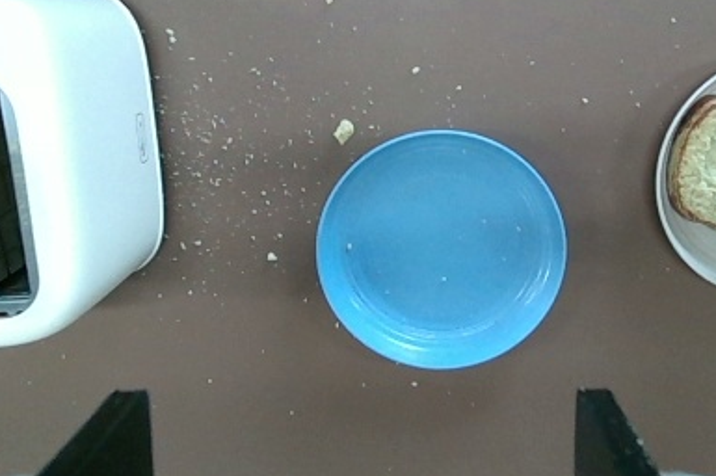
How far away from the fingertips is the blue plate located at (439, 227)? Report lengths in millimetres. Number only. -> 421
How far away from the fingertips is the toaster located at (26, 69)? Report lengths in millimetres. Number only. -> 339
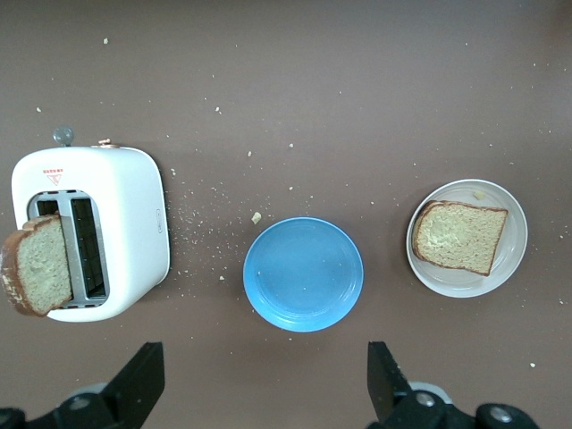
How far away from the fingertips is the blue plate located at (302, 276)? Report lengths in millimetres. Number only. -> 427
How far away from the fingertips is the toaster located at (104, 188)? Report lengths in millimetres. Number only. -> 339
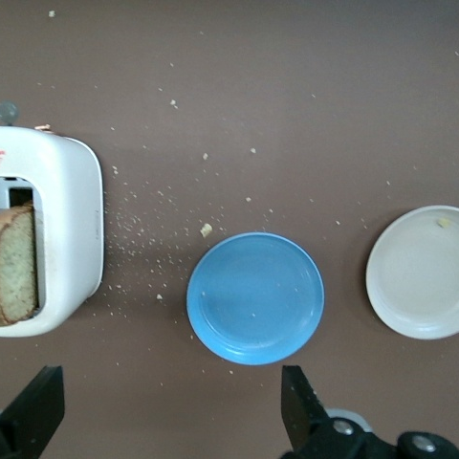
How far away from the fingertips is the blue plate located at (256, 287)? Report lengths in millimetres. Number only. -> 396
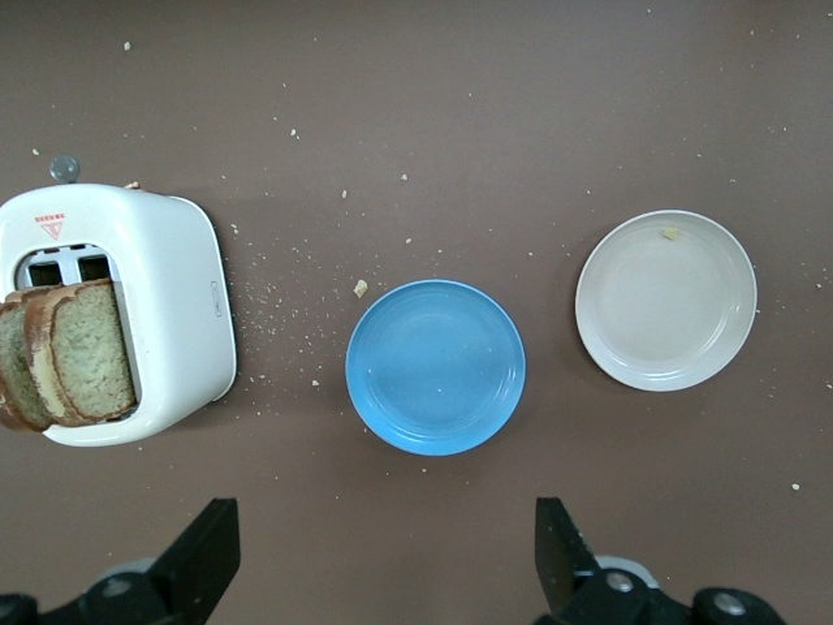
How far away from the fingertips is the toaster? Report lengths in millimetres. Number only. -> 389
